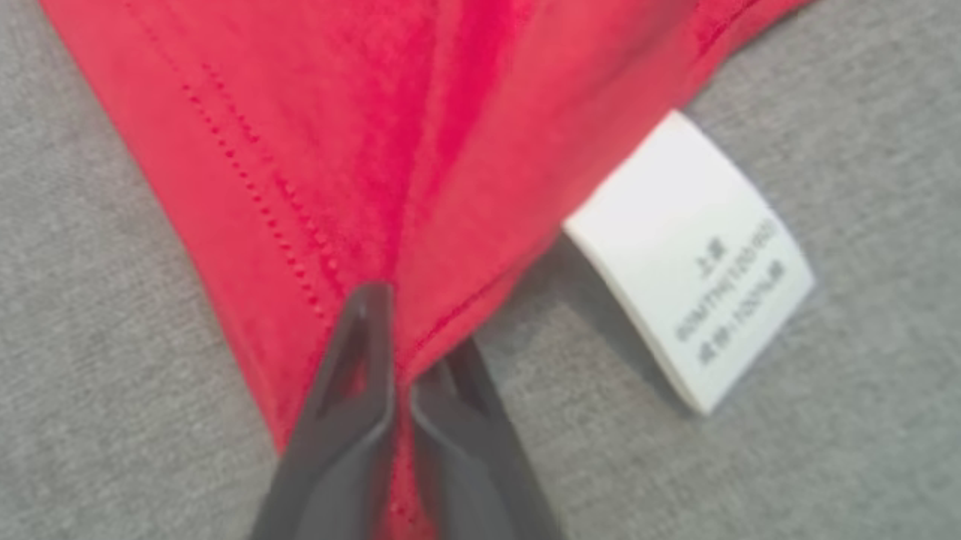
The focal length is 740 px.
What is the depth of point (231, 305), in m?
0.106
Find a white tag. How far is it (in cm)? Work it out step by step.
Location: (684, 238)
Opposite edges: (606, 179), (768, 341)
Apparent size = sqrt((768 - 606)^2 + (341 - 179)^2) = 229 px
True size: about 3.0 cm
Distance = focal length * true size / apparent size = 740 * 3.0 / 229 = 9.7 cm
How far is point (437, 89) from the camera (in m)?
0.109
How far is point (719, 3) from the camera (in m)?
0.110
